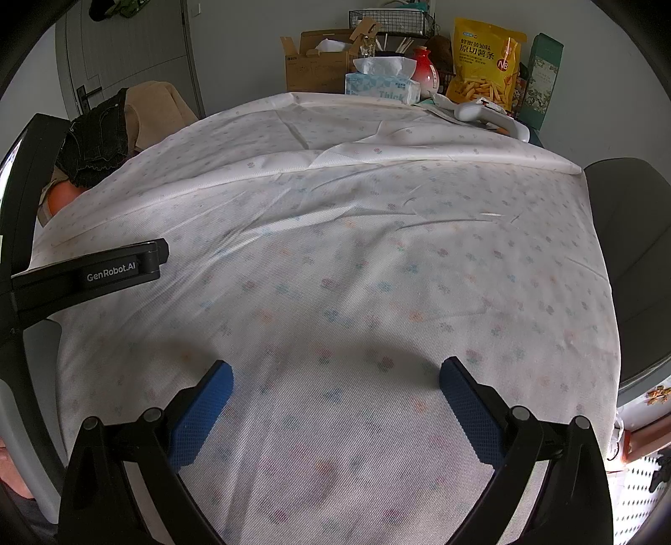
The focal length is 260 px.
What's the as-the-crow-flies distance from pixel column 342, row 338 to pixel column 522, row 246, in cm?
16.5 cm
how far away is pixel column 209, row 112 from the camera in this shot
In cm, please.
127.6 cm
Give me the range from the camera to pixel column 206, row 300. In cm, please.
14.1 cm
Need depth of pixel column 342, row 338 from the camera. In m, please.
0.127 m
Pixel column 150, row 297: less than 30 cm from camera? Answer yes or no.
yes
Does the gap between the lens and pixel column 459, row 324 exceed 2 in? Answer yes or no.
yes
